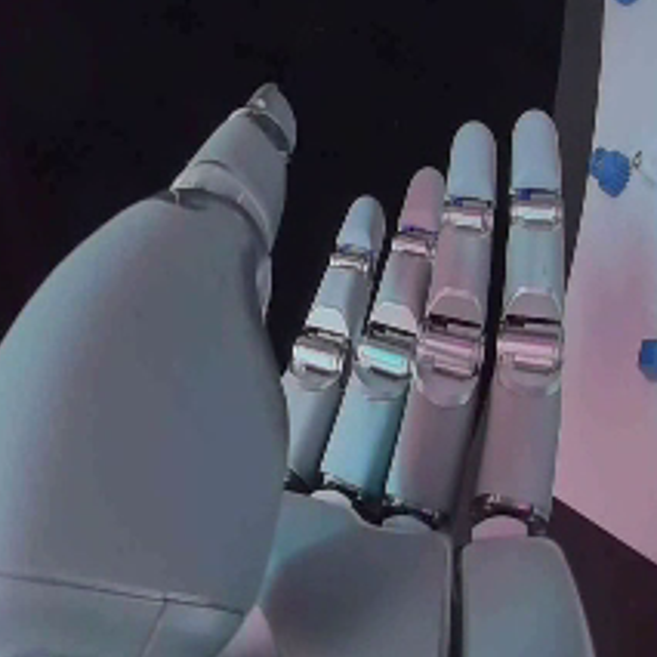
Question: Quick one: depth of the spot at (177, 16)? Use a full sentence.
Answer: The camera sees the spot at (177, 16) at a depth of 54.8 centimeters.

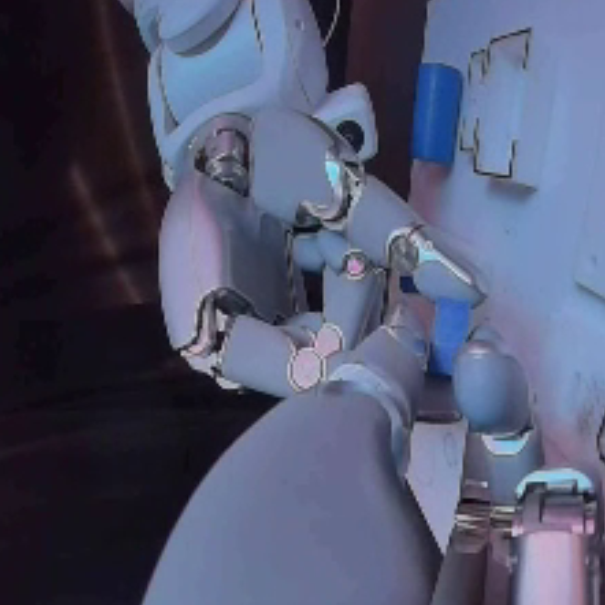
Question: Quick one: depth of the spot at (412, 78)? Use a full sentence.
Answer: The camera sees the spot at (412, 78) at a depth of 35.6 centimeters.

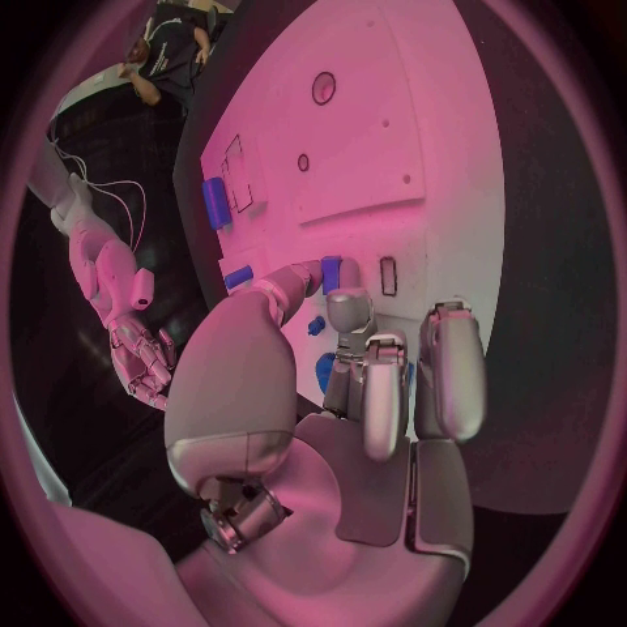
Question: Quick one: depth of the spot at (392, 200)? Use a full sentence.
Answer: The camera sees the spot at (392, 200) at a depth of 9.8 centimeters.

